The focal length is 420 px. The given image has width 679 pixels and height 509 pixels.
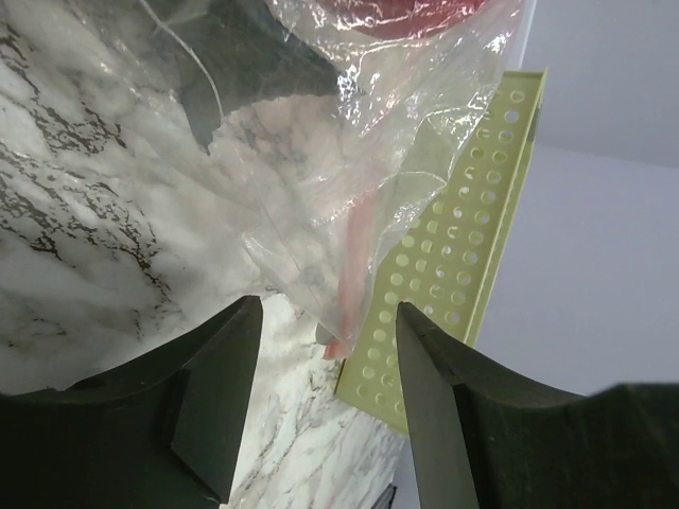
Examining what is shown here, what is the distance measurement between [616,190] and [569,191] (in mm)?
82

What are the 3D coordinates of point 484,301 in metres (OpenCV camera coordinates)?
(0.162, 0.048, 0.472)

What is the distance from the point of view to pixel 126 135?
0.110 metres

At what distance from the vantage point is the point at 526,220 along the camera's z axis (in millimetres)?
832

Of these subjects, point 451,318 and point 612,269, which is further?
point 612,269

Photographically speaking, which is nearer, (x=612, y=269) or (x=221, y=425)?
(x=221, y=425)

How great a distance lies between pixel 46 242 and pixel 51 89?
0.035 metres

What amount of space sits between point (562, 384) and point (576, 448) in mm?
842

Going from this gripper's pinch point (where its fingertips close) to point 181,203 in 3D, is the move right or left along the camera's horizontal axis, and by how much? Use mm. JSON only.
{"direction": "left", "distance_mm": 46}

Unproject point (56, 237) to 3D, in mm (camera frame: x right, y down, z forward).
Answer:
(-70, -6, 101)

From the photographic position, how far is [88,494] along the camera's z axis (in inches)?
2.24

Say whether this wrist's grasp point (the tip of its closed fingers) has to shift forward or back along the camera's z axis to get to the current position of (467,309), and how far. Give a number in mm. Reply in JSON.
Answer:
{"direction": "forward", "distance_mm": 138}

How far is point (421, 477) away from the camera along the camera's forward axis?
10.2 cm

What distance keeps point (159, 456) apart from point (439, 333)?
0.070 meters

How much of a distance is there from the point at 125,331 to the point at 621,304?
85.2 cm

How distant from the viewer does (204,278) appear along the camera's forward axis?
0.506ft

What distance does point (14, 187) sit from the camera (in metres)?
0.090

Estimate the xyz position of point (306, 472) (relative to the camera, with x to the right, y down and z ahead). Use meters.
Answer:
(-0.028, 0.164, 0.319)

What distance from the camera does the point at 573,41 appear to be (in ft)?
1.796

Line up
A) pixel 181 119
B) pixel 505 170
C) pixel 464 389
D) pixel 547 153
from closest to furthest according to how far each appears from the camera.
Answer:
pixel 464 389
pixel 181 119
pixel 505 170
pixel 547 153

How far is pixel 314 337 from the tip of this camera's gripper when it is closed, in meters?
0.117

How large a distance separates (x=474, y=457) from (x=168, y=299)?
0.112 metres

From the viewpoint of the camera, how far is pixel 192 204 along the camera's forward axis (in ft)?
0.455

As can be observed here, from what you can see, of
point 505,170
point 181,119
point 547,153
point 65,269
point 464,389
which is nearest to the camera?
point 464,389

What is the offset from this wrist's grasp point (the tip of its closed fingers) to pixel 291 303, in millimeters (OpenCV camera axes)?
(-21, 5, 73)

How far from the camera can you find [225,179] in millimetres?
150
